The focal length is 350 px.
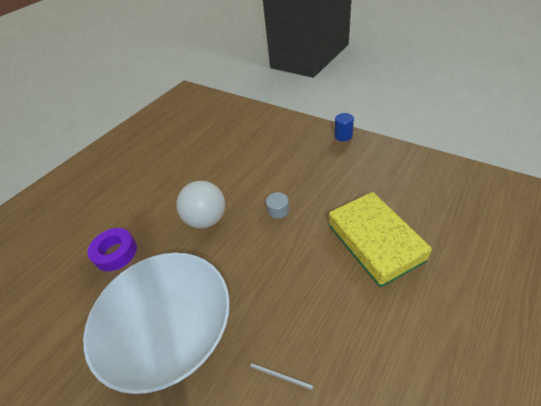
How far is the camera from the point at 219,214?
472 mm

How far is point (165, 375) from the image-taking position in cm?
35.2

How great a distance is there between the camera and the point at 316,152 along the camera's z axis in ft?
1.93

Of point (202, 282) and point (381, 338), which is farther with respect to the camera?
point (202, 282)

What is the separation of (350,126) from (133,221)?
1.239 feet

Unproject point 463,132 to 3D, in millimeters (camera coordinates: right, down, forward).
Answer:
(917, -332, 1628)

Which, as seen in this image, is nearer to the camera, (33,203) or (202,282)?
(202,282)

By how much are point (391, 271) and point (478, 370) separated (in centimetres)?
12.3

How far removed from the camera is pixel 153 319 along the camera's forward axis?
0.41 meters

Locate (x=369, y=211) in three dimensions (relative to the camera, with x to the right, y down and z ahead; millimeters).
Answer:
(130, 11, 450)

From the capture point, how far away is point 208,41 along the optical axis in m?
2.66

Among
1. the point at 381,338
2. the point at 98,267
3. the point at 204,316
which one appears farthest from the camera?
the point at 98,267

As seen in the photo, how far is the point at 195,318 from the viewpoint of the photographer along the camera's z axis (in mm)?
403

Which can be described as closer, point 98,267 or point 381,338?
point 381,338

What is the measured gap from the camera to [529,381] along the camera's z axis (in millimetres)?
326

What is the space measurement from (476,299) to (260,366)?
25.1cm

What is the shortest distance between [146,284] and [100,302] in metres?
0.05

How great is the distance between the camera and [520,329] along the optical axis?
359mm

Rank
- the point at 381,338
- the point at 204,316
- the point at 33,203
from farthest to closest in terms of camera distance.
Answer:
the point at 33,203, the point at 204,316, the point at 381,338

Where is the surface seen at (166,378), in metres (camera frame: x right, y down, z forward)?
(-0.104, 0.175, 0.346)

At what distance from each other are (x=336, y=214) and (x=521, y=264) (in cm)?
22.5

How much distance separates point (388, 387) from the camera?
13.21 inches

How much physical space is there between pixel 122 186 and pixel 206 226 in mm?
202
